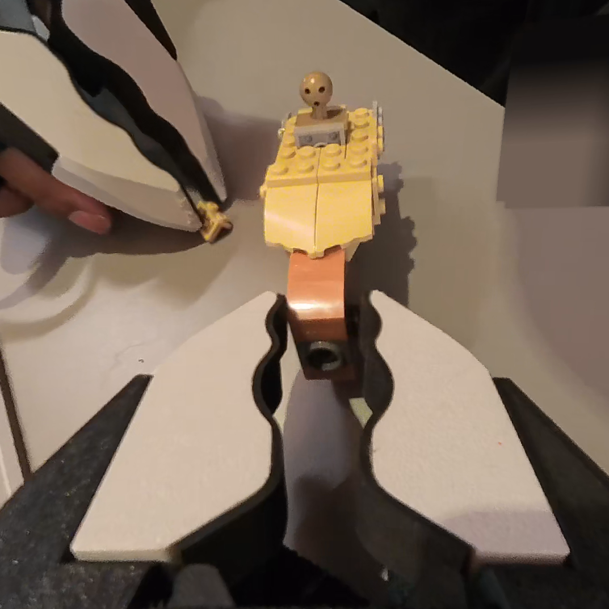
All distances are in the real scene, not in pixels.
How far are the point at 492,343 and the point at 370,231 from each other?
2.51 inches

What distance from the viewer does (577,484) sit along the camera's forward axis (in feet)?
0.222

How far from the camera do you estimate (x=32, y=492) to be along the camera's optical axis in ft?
0.229

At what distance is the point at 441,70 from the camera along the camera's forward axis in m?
0.222

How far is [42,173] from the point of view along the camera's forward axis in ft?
0.604

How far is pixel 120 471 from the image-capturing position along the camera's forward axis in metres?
0.073

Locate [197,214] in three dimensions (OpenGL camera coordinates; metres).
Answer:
(-0.043, 0.036, -0.195)

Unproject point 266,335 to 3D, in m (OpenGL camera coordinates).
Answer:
(-0.008, -0.008, -0.106)

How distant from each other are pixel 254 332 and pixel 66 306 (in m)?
0.131

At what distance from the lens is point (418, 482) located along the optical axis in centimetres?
6.9

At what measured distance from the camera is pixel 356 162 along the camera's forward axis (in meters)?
0.138

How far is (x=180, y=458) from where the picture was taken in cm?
7.5

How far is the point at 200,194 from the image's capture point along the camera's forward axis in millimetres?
209

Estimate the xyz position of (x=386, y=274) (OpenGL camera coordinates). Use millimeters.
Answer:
(33, 11, -178)
